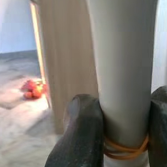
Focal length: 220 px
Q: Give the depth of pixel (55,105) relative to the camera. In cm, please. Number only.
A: 132.6
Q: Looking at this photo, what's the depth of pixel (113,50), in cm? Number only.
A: 6.8
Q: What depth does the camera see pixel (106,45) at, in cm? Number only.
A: 6.9
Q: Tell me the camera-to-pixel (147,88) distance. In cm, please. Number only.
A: 7.8
